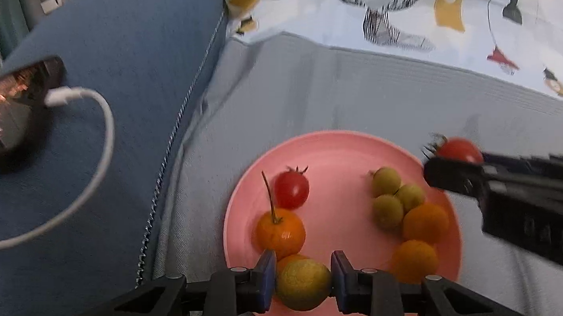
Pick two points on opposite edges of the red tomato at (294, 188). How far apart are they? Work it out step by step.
Real span ≈ 3.0 cm
Edge pixels: (273, 188), (309, 188)
Apparent span = 309 − 273 = 36 px
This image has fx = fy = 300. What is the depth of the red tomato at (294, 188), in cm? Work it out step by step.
Depth = focal length × real span ÷ apparent span = 300 × 3.0 ÷ 36 = 25.0 cm
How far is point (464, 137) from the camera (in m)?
0.330
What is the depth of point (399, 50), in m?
0.417
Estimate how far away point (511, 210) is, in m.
0.083
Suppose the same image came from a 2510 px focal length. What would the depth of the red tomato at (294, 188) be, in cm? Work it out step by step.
Depth = focal length × real span ÷ apparent span = 2510 × 3.0 ÷ 36 = 209.2 cm
